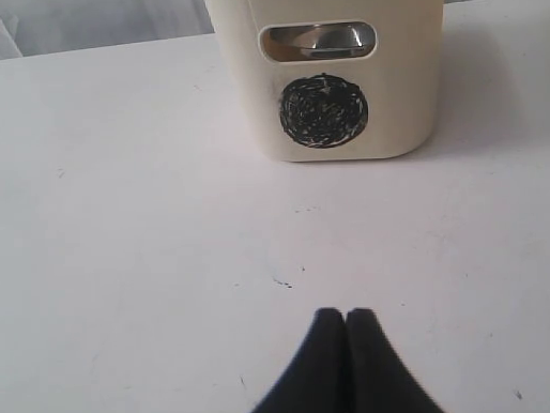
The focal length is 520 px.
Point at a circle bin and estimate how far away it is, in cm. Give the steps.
Position in the image: (408, 80)
Endpoints: (232, 67), (439, 67)
Apparent span = 439 - 232 = 207 px
True span ≈ 15.3 cm
Distance from the camera = focal length * true span / apparent span = 520 * 15.3 / 207 = 38.4 cm
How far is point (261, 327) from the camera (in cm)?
30.6
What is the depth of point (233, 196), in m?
0.412
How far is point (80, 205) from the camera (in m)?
0.424
